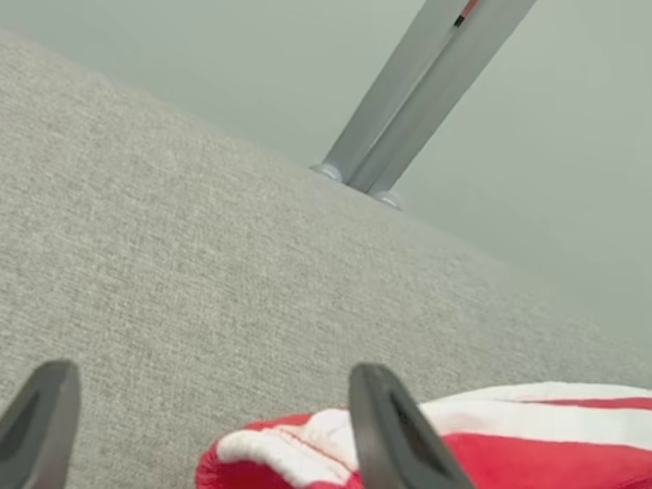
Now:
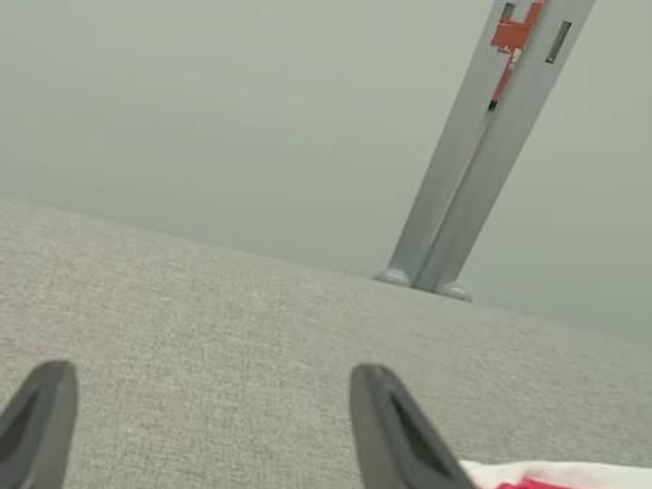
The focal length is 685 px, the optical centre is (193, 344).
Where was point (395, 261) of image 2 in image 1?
[334, 153]
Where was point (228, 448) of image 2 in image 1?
[98, 338]
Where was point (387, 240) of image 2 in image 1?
[332, 128]
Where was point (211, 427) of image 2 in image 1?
[81, 307]
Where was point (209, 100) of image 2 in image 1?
out of view
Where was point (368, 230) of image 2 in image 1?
[311, 117]
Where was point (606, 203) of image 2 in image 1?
[558, 139]
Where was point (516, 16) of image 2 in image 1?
out of view
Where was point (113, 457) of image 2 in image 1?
out of view
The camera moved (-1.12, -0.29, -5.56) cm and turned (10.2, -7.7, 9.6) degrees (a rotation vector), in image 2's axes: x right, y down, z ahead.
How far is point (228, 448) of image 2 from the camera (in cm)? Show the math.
In image 1: (98, 338)
Lens distortion: small
With the camera's turn undone = (98, 338) rotated by (-10.2, 7.7, -9.6) degrees = (200, 469)
Shift in x = 200 − 228 = -28 px
Pixels from centre = 200 − 193 = 7 px
Depth = (focal length × move right − pixels from centre × move ahead) / shift = (685 × (-1.12) − 7 × (-5.56)) / (-28) = (-767.2 − (-38.92)) / (-28) = -728.28 / (-28) = 26.0 cm
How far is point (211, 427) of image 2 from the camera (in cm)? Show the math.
In image 1: (81, 307)
Lens distortion: small
With the camera's turn undone = (81, 307) rotated by (-10.2, 7.7, -9.6) degrees = (179, 440)
Shift in x = 179 − 211 = -32 px
Pixels from centre = 179 − 193 = -14 px
Depth = (focal length × move right − pixels from centre × move ahead) / shift = (685 × (-1.12) − (-14) × (-5.56)) / (-32) = (-767.2 − 77.84) / (-32) = -845.04 / (-32) = 26.4 cm
